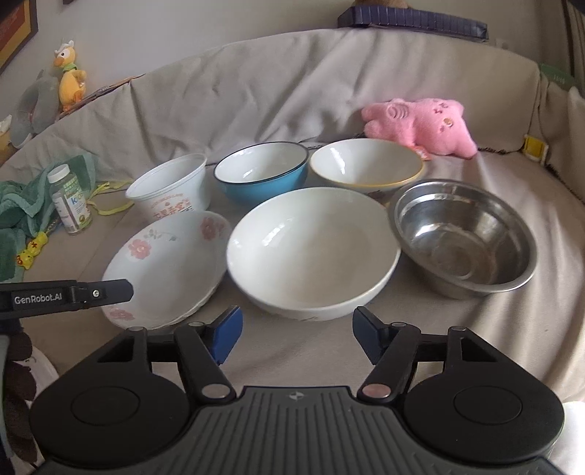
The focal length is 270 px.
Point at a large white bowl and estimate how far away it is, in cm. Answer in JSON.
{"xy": [311, 249], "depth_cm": 30.9}
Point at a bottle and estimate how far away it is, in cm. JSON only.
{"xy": [70, 201], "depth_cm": 44.7}
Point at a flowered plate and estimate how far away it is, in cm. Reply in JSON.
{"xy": [168, 263], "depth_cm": 33.6}
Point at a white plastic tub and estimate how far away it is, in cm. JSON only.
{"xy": [172, 190], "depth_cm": 34.8}
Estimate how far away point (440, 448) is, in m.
0.035
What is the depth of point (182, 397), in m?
0.051
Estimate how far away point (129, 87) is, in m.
0.528
